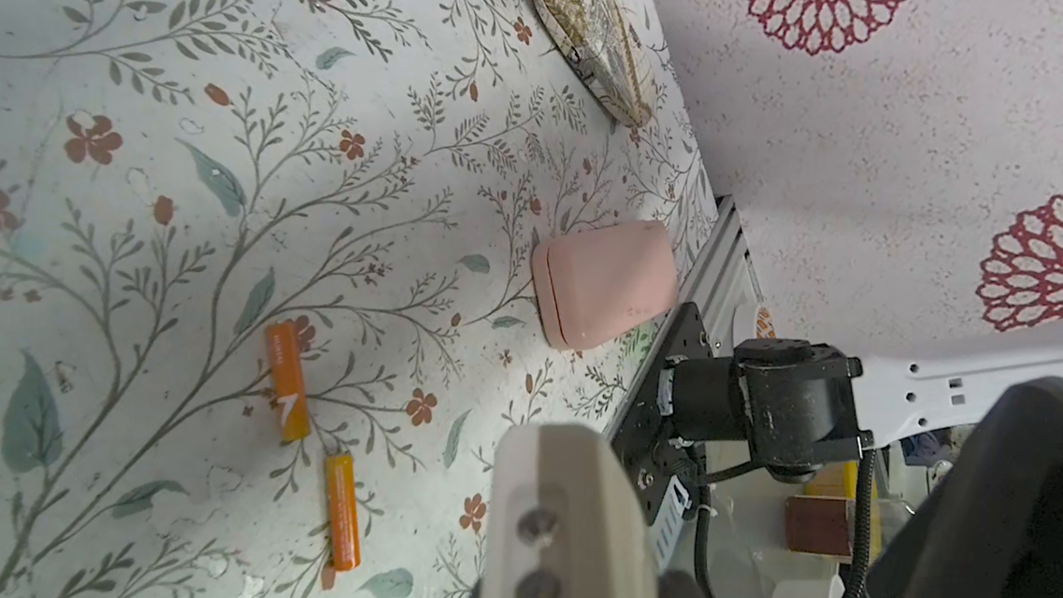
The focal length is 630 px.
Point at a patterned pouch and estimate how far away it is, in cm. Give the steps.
Position in the image: (578, 7)
Edges: (562, 53), (621, 16)
Size in pixels = sqrt((621 - 562)^2 + (53 - 16)^2) = 70 px
Real size ≈ 5.3 cm
Distance = focal length * real size / size in pixels = 630 * 5.3 / 70 = 47.7 cm
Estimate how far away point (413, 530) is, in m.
0.295
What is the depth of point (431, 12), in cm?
35.8
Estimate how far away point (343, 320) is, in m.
0.280
